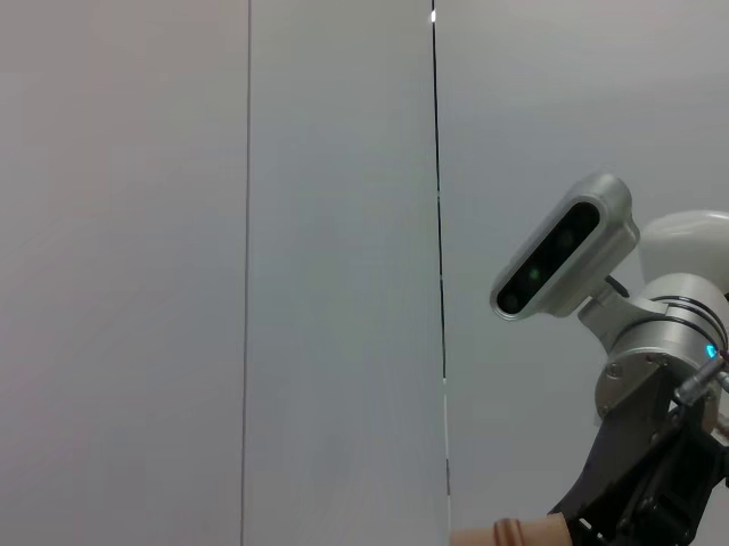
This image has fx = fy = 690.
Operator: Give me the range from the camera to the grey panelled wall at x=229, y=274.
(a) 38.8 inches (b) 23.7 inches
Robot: (b) 23.7 inches
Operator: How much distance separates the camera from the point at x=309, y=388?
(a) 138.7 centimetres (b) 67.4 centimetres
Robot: (b) 67.4 centimetres
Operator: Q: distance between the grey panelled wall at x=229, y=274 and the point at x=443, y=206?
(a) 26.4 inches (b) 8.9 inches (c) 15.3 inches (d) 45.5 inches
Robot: (c) 15.3 inches
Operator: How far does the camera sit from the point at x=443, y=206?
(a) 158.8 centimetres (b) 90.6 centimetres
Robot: (b) 90.6 centimetres
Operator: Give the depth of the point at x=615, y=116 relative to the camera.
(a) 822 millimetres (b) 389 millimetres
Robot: (a) 822 millimetres
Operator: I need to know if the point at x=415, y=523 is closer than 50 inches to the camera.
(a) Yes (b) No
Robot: (a) Yes
